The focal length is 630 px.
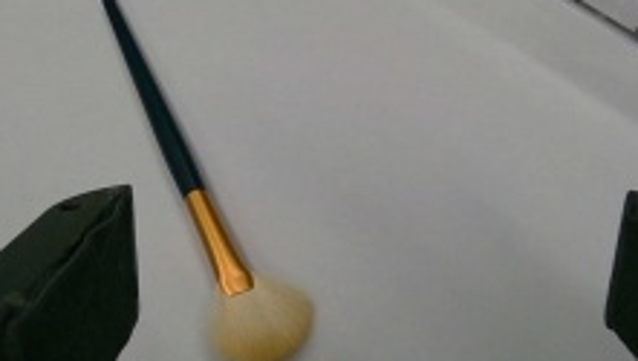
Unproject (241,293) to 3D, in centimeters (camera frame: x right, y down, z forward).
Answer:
(-2.1, 3.0, 16.6)

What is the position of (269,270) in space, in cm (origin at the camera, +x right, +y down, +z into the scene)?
(-1.4, 2.5, 17.5)

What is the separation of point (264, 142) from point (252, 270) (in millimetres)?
46

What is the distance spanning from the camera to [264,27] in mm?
236

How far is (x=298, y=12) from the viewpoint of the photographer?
0.785 feet

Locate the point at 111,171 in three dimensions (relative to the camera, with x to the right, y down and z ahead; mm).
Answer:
(-66, -3, 198)

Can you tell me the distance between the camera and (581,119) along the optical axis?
20.2 centimetres

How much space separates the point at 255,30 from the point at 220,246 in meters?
0.097

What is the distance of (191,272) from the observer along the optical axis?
0.575 feet

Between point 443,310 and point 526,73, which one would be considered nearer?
point 443,310

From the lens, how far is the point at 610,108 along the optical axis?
205mm

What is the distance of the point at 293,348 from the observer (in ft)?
0.523

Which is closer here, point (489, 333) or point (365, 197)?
point (489, 333)

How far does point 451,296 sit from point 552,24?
4.68 inches

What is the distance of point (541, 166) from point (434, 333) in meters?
0.065

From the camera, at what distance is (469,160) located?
0.194 meters

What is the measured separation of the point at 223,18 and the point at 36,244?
0.178 metres

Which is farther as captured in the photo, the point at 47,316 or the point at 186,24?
the point at 186,24

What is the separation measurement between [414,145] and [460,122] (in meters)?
0.018

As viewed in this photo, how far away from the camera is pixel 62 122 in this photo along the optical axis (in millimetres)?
211

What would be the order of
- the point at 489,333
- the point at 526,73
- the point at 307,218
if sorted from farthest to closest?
the point at 526,73, the point at 307,218, the point at 489,333

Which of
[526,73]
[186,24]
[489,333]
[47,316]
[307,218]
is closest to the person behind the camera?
[47,316]

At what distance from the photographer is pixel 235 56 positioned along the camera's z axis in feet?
0.744
